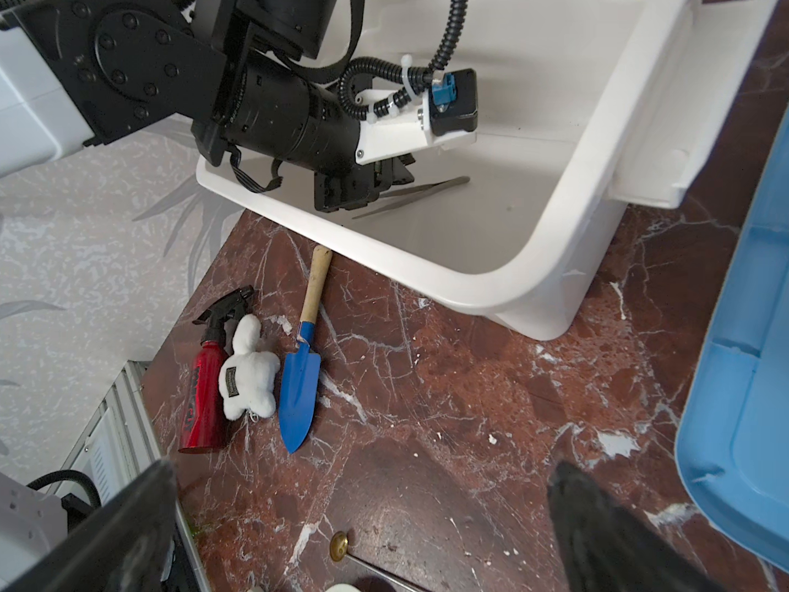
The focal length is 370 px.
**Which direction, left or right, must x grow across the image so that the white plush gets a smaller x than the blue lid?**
right

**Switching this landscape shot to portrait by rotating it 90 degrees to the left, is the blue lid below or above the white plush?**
above

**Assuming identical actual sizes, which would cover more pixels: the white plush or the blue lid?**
the blue lid

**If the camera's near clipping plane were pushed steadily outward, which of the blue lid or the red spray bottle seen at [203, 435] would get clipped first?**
the blue lid

